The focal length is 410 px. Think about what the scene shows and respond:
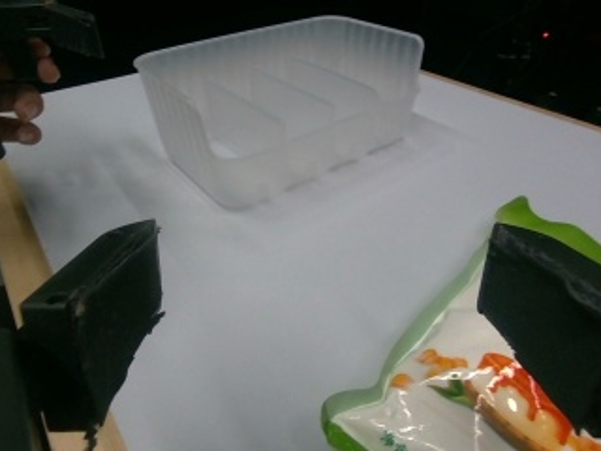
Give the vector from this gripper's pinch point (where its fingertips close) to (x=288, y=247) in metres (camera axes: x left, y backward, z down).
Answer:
(0.012, -0.179, 0.009)

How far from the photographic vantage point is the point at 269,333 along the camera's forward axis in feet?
0.770

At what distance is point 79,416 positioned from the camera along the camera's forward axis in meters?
0.064

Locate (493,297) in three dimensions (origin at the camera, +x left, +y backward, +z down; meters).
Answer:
(-0.043, -0.093, 0.016)

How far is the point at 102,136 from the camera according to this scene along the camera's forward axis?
0.422 m

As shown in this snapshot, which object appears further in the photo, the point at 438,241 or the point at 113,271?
the point at 438,241

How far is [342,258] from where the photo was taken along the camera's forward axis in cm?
28.3

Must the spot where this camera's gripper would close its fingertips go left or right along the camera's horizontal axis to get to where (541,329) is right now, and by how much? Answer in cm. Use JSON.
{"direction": "right", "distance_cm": 4.2}

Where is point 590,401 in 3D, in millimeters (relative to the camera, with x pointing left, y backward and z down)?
(-47, -69, 29)

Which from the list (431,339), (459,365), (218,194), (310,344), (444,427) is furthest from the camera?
(218,194)

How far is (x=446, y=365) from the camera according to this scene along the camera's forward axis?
18.8cm

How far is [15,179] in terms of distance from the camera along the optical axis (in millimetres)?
358

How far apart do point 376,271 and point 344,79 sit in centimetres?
19.7

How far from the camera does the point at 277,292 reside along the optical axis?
259mm

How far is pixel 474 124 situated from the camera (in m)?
0.444

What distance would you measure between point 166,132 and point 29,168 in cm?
14.6

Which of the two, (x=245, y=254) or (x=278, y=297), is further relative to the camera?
(x=245, y=254)

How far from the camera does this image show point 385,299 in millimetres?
255

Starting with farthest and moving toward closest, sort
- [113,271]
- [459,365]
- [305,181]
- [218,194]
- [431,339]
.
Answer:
[305,181], [218,194], [431,339], [459,365], [113,271]

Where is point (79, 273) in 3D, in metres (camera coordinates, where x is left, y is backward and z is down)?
(0.037, -0.067, 0.008)

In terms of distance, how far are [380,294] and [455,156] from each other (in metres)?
0.195

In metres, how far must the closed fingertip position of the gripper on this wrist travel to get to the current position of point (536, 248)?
0.053

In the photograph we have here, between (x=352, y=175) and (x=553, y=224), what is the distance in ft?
0.509

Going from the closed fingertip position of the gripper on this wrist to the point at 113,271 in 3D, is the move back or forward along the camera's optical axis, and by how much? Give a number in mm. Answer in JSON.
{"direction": "back", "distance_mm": 43}

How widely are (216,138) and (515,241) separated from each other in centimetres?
36.2

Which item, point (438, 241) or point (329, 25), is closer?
point (438, 241)

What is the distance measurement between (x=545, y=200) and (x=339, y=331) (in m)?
0.219
